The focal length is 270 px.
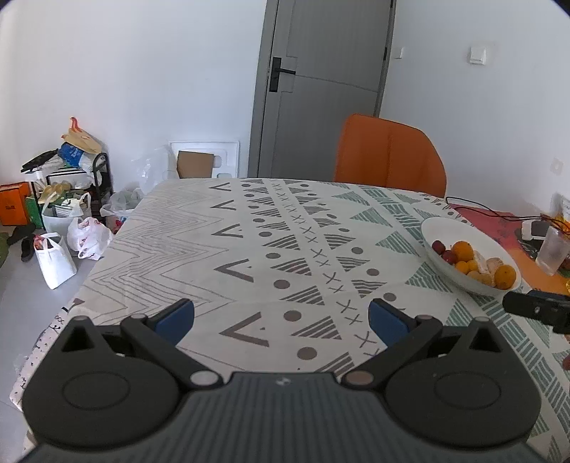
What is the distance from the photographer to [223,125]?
1.58 meters

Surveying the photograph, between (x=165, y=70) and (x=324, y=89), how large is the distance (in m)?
1.04

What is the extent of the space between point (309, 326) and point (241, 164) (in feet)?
5.33

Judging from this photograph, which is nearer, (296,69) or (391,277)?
(391,277)

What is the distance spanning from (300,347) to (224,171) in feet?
5.36

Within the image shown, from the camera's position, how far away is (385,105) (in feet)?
5.27

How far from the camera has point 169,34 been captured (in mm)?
1164

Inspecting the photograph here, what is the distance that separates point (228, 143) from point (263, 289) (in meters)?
1.54

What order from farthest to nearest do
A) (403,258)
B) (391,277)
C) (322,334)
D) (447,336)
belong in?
(403,258), (391,277), (322,334), (447,336)

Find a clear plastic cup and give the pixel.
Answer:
[552, 251]

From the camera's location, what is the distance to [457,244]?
370 mm

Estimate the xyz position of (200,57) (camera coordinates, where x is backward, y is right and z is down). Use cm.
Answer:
(-130.1, -51.1, -112.0)

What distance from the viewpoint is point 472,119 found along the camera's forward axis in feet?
2.97

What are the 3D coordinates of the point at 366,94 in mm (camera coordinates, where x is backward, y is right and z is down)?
(-1606, 582, -1008)

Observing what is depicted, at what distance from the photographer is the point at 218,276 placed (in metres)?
0.29

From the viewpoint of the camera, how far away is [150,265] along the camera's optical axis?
292mm

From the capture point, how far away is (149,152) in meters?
1.55

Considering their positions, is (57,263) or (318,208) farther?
(57,263)
